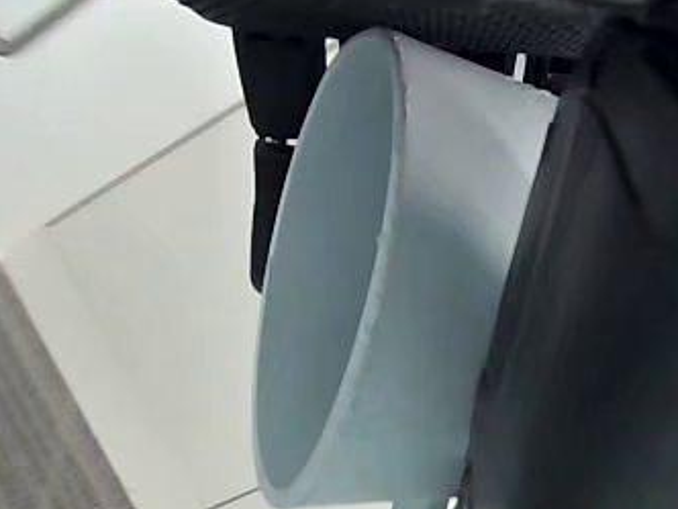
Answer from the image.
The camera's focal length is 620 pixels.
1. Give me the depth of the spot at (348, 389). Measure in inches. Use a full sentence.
The distance between the lens and the spot at (348, 389) is 3.4 in.
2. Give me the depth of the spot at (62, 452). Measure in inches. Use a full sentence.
The distance between the lens and the spot at (62, 452) is 34.9 in.
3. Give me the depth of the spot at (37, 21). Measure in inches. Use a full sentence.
The distance between the lens and the spot at (37, 21) is 15.5 in.
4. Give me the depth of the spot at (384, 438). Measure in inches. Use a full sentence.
The distance between the lens and the spot at (384, 438) is 3.5 in.
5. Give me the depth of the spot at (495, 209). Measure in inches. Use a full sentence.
The distance between the lens and the spot at (495, 209) is 3.4 in.
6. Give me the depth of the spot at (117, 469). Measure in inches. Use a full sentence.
The distance between the lens and the spot at (117, 469) is 37.1 in.
